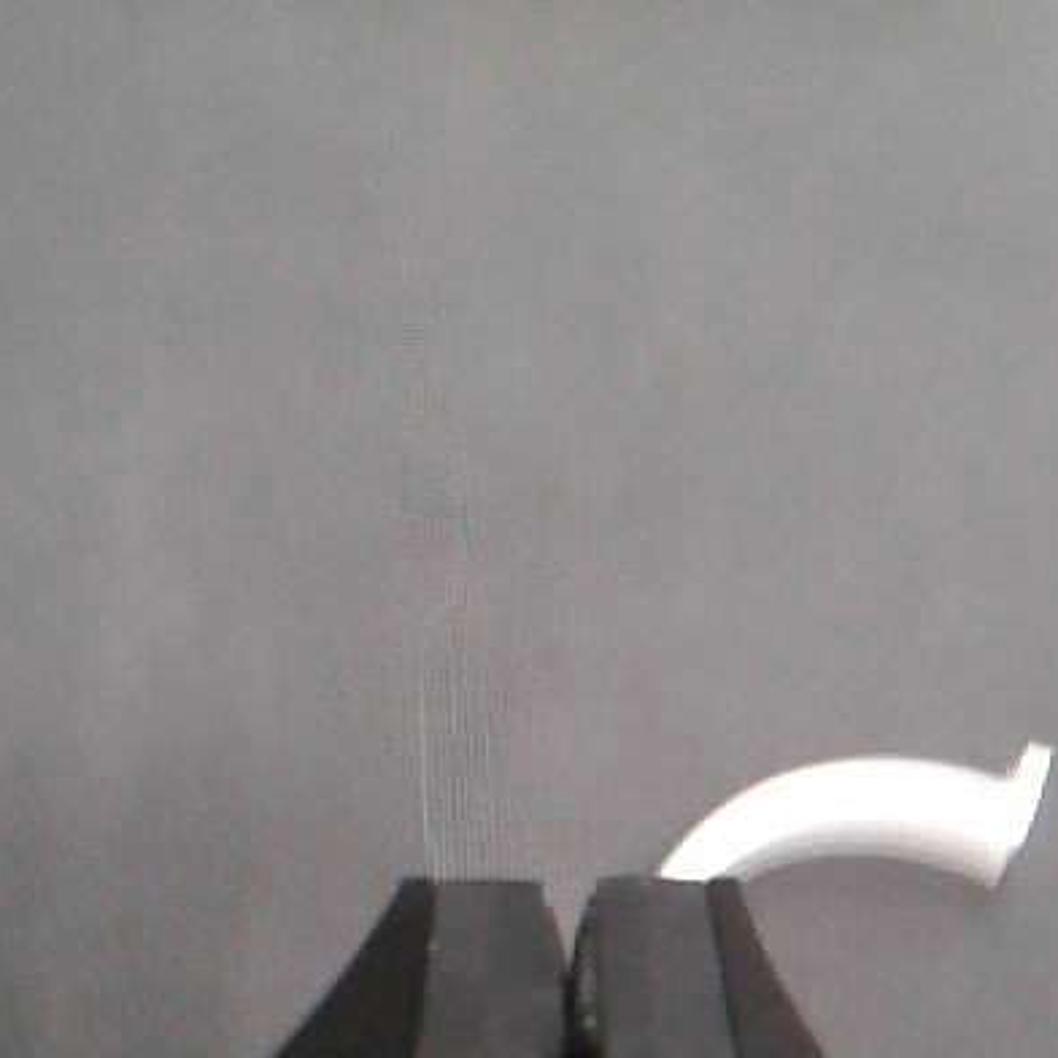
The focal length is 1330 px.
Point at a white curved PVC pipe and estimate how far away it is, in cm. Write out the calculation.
Position in the image: (943, 816)
Opposite edges: (681, 844), (1033, 813)
Size in pixels = sqrt((1033 - 681)^2 + (844 - 813)^2) = 353 px
Physical size: about 10.5 cm
Distance = focal length * physical size / size in pixels = 1330 * 10.5 / 353 = 39.6 cm
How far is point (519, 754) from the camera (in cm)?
39.3
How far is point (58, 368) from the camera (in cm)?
46.4
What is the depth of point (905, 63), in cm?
60.6
